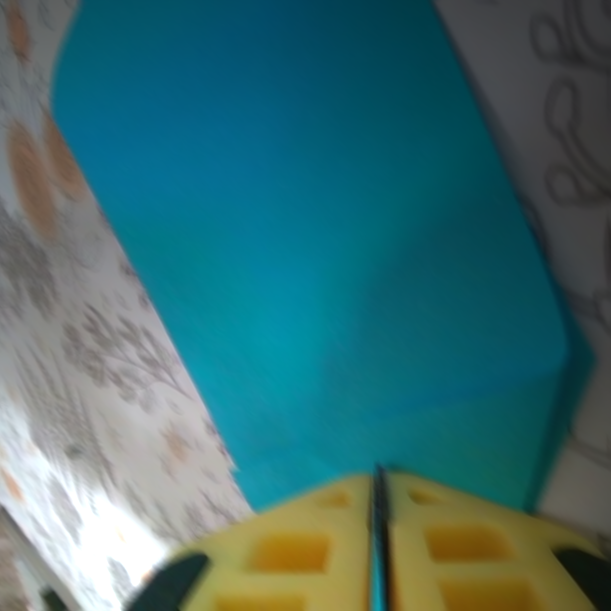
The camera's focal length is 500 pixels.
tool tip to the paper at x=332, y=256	4.5 cm
